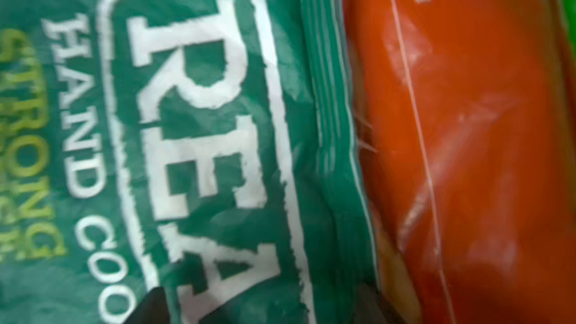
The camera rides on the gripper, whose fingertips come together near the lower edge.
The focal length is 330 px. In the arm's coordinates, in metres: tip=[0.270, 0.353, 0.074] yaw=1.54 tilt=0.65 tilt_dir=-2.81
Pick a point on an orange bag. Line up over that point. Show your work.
Orange bag: pixel (485, 138)
Spot straight below the gripper: (271, 299)
Gap right in the picture ≈ 0.059 m
Gap up in the picture ≈ 0.046 m
Picture right, in the arm's axes = (cos(yaw), sin(yaw)) = (cos(1.54), sin(1.54)) = (0.031, 1.000)
Picture up, in the arm's axes = (-sin(yaw), cos(yaw)) = (-1.000, 0.031)
Move = gap right * picture right + gap up * picture up = 0.059 * (0.031, 1.000) + 0.046 * (-1.000, 0.031) = (-0.044, 0.060) m
Goal = tip + move = (0.270, 0.353) + (-0.044, 0.060) = (0.226, 0.413) m
Distance to move = sqrt((-0.044)^2 + 0.060^2) = 0.074 m
Already lined up (within 0.02 m)? 0.074 >= 0.02, so no
